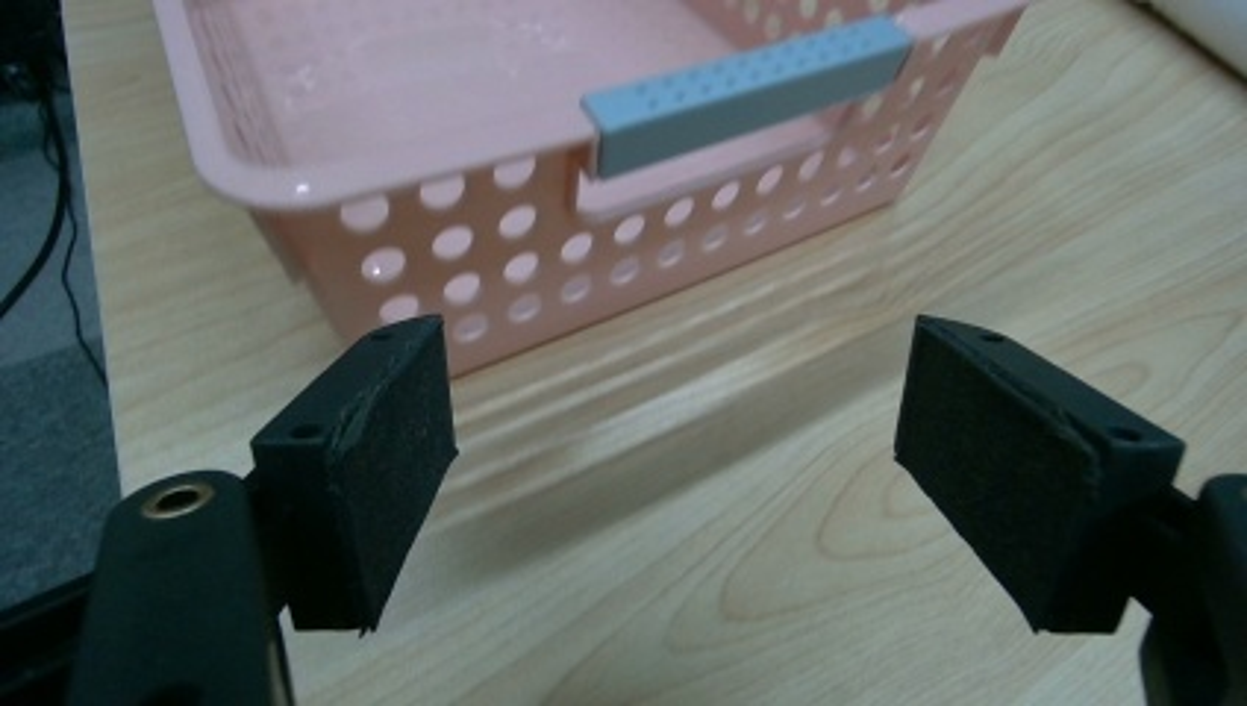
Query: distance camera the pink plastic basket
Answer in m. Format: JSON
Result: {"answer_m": 0.131}
